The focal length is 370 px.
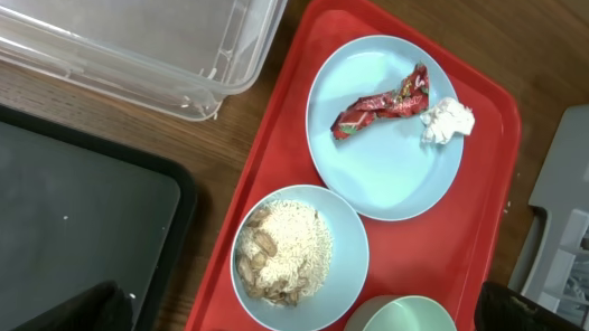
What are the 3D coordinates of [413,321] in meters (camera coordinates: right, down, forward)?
(0.122, 0.160, 0.364)

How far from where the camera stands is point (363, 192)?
1.185 feet

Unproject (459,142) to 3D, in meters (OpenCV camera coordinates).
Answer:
(0.177, -0.024, 0.384)

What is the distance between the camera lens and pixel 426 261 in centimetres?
38.8

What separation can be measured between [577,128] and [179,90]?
478 mm

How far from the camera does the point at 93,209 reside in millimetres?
280

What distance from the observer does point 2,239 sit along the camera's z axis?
0.850ft

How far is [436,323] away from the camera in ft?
1.14

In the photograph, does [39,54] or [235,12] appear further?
[235,12]

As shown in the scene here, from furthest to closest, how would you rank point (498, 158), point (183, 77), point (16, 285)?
point (498, 158), point (16, 285), point (183, 77)

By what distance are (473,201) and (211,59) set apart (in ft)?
1.07

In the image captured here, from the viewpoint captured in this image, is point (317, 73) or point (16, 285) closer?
point (16, 285)

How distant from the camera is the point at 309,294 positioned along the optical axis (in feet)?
1.06

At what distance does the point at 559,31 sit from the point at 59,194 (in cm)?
62.0

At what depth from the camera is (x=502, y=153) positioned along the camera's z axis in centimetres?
43.1

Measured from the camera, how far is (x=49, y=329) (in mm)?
68

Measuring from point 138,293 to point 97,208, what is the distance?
0.07 metres

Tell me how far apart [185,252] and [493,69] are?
0.41 metres

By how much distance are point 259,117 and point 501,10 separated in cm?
35.4

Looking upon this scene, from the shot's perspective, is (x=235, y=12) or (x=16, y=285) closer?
(x=16, y=285)

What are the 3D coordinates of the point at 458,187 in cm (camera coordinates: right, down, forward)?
(18.8, 2.5, 41.0)

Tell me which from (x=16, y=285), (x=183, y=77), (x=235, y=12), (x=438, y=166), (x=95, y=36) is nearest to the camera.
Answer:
(x=183, y=77)

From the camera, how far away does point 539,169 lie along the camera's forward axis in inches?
18.16
